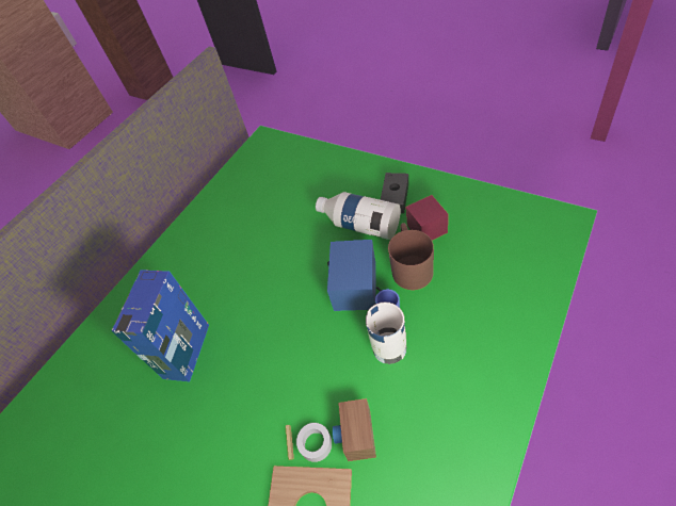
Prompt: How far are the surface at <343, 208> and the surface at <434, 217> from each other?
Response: 17.0 cm

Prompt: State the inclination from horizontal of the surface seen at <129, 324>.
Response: 0°

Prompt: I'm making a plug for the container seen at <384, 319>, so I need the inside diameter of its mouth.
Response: 5.5 cm

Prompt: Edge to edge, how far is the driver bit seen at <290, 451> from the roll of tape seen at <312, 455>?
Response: 0.9 cm

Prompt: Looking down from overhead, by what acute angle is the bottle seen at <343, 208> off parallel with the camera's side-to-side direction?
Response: 24°

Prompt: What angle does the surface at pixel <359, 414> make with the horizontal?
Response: 0°

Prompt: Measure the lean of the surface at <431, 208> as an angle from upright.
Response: 90°

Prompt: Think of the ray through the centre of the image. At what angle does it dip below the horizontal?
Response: 53°

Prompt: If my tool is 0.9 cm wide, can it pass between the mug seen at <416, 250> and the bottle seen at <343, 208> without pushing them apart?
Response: yes

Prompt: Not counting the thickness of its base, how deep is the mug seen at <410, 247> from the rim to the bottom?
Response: 7.5 cm

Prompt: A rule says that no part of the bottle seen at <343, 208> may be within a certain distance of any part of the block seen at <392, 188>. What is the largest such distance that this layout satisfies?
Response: 0.8 cm

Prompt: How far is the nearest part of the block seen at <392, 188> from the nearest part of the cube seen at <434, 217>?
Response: 3.0 cm

